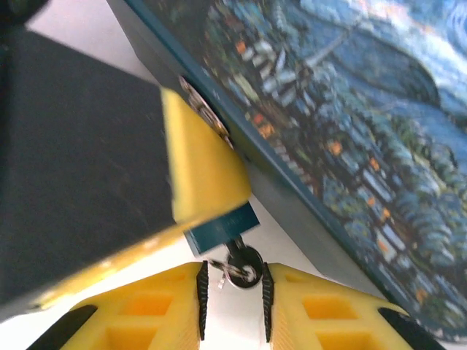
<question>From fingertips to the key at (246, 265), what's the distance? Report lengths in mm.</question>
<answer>6 mm.</answer>
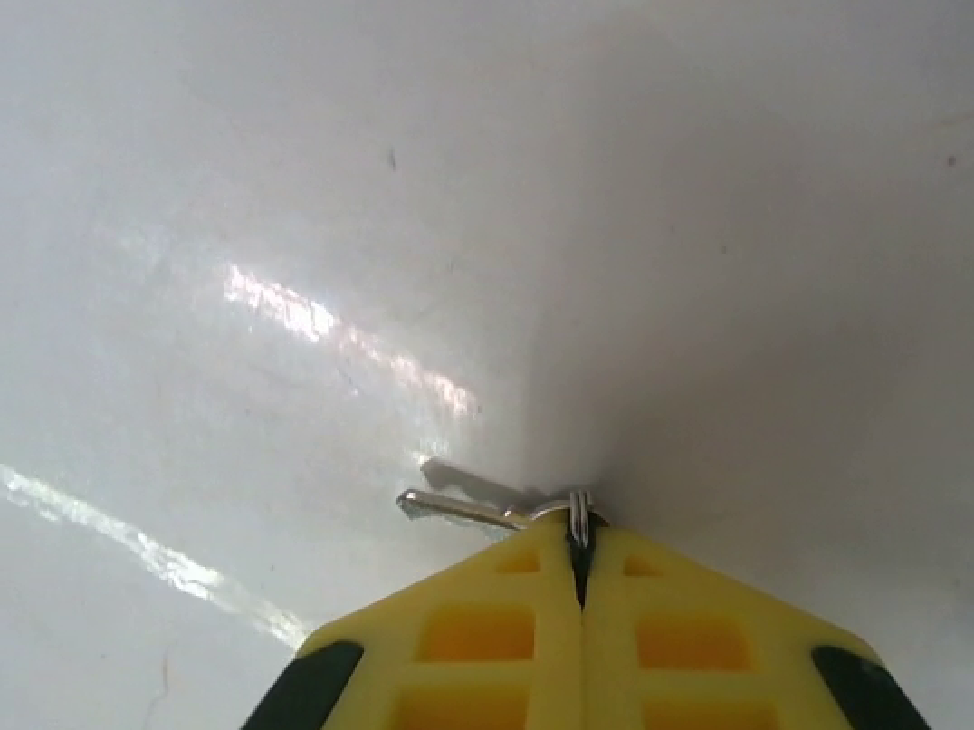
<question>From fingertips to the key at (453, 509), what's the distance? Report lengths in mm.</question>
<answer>20 mm.</answer>
